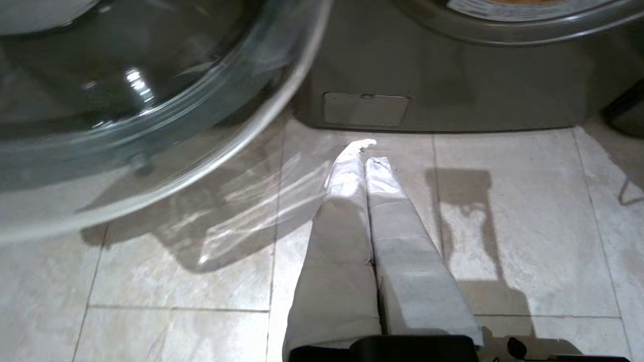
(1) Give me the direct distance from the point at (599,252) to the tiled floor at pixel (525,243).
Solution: Close to 167 mm.
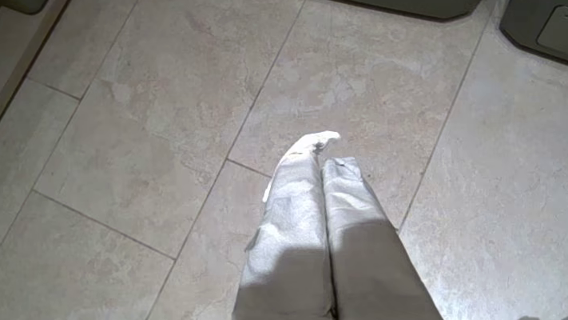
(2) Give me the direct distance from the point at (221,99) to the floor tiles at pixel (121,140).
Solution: Close to 213 mm.
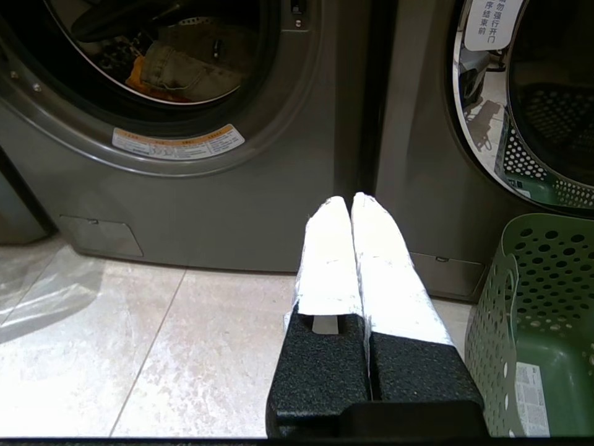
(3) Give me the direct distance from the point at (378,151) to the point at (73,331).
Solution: Close to 713 mm.
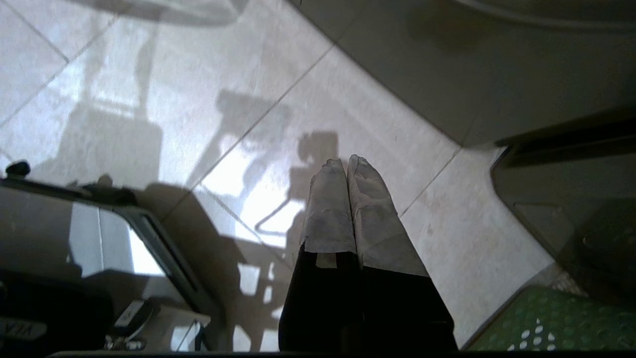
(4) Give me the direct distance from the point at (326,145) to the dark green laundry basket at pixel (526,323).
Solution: Close to 494 mm.
